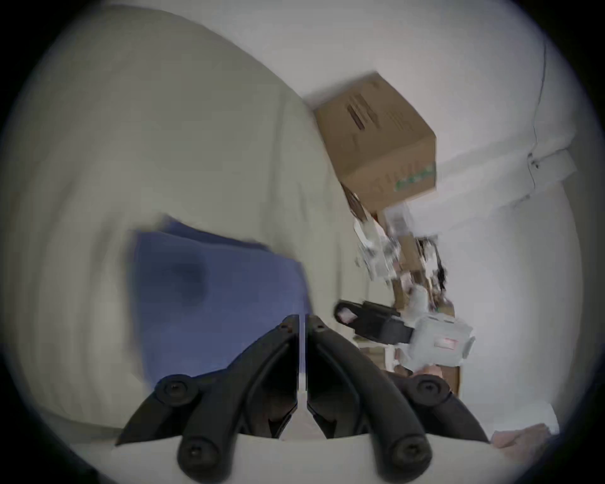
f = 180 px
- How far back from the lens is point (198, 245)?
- Approximately 19.0 centimeters.
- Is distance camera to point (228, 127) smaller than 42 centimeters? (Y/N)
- Y.
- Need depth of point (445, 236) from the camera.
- Approximately 237.5 centimeters.
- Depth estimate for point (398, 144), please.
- Approximately 62.4 centimeters.
